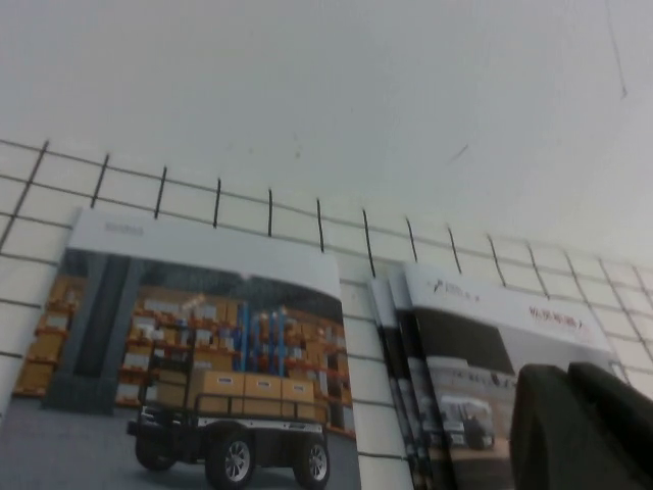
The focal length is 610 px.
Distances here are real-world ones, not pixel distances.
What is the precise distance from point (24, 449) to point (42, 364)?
0.188 feet

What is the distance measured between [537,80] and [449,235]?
0.183 m

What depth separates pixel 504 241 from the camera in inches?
27.28

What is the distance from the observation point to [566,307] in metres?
0.608

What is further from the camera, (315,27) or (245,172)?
(245,172)

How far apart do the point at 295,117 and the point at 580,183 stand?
1.033 feet

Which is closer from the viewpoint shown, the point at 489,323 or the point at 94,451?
the point at 94,451

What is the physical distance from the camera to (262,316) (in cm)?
47.0

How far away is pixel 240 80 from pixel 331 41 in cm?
8.3

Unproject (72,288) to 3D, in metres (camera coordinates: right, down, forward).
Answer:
(-0.175, 0.025, 0.436)

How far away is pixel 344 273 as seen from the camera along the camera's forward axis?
56.0 centimetres

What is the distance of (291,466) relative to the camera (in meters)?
0.386

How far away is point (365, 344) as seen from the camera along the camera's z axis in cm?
50.2

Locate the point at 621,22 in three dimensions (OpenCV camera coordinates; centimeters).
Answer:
(25.5, -19.7, 52.8)

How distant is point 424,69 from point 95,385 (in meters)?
0.367

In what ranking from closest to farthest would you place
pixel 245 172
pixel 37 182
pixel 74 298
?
pixel 74 298, pixel 37 182, pixel 245 172

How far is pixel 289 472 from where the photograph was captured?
383 millimetres

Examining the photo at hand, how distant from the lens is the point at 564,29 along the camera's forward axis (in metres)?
0.526

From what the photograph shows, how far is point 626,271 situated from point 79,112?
0.608 metres

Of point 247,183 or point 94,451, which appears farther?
point 247,183

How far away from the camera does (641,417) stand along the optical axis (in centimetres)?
9.0

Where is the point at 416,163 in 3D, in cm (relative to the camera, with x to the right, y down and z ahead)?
(9.3, -8.9, 61.1)

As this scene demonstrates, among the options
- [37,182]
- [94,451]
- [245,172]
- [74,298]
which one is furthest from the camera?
[245,172]
